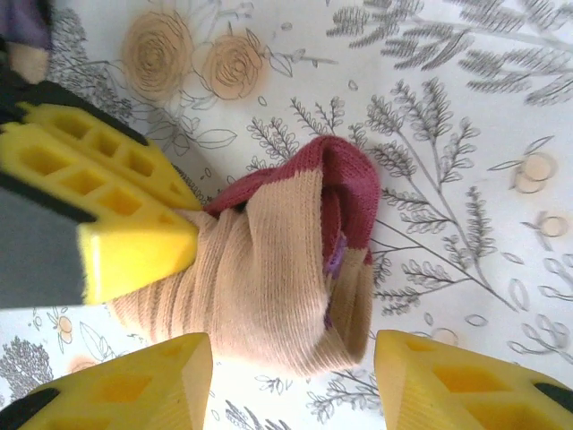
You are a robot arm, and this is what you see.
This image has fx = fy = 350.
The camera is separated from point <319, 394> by 0.155 metres.
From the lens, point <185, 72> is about 0.156 metres away.
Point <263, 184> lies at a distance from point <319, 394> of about 0.101 metres.
